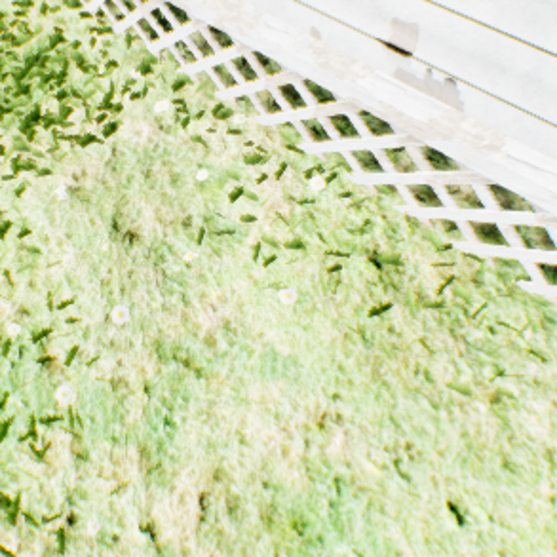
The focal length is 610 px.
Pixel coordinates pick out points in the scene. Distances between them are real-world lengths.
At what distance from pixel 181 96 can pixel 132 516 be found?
219cm

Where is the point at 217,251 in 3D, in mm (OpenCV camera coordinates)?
(-315, -142, 2992)

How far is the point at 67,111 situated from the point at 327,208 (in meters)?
1.59

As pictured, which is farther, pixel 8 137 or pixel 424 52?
pixel 8 137

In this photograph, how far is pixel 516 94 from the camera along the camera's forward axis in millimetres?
1991

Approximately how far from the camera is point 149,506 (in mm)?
2665

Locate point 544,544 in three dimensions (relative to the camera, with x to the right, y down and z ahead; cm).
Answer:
(92, 93, 261)

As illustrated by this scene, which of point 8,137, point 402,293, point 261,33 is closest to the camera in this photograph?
point 261,33

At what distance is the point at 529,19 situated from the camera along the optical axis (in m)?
1.75

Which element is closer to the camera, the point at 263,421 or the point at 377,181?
the point at 263,421

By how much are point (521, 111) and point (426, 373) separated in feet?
4.06

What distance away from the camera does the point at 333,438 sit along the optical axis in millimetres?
2749

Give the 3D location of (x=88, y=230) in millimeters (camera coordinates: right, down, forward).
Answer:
(-1002, -251, 3057)

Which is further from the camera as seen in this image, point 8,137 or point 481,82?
point 8,137

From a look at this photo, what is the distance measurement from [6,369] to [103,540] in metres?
0.86

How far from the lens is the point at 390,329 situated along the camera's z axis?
115 inches

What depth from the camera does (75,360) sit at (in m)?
2.85

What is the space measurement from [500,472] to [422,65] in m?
1.61

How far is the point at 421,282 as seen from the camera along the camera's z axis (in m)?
2.95

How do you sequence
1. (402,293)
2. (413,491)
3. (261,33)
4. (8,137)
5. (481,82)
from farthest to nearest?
(8,137) → (402,293) → (413,491) → (261,33) → (481,82)

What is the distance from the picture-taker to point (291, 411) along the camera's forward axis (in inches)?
110

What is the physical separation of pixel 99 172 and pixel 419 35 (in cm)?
186

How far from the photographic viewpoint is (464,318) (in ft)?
9.64
